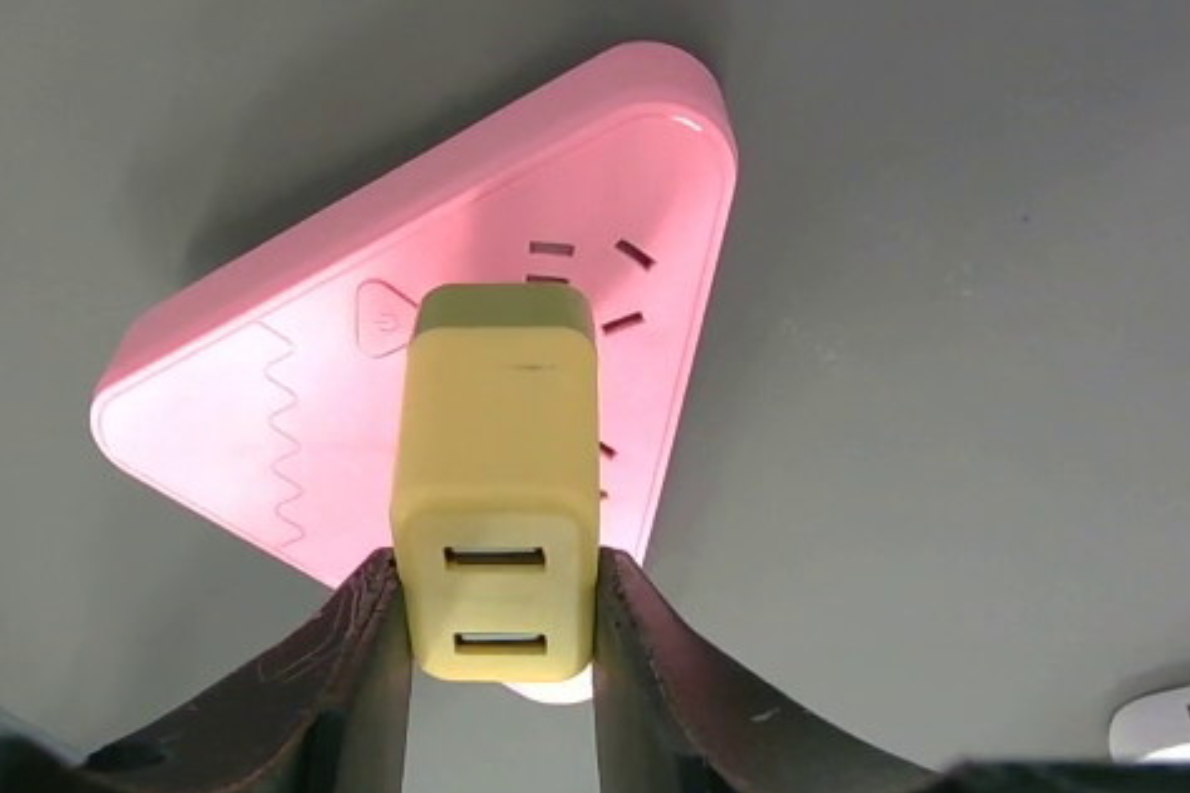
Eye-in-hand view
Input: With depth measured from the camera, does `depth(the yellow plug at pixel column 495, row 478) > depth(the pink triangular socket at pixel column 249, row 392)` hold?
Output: no
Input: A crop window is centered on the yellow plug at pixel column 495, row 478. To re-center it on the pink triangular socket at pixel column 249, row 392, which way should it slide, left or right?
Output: left
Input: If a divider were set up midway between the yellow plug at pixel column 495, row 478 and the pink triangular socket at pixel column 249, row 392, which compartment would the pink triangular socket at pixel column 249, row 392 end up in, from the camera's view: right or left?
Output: left
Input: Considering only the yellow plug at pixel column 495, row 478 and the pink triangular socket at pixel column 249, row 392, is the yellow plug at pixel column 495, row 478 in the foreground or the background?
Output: the foreground
